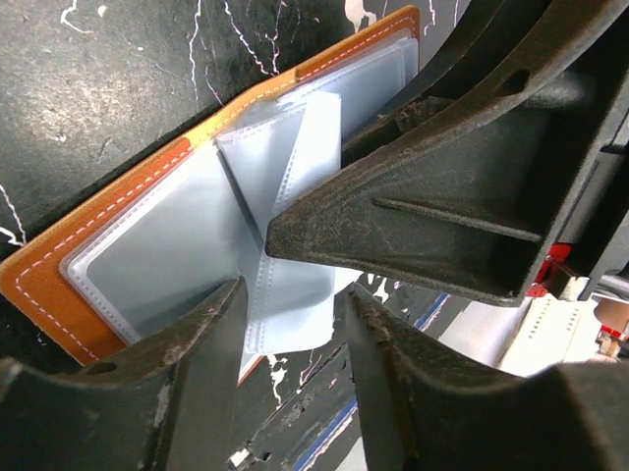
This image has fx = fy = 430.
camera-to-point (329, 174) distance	13.5 centimeters
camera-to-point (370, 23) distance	16.6 centimeters
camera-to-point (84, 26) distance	9.0 centimeters
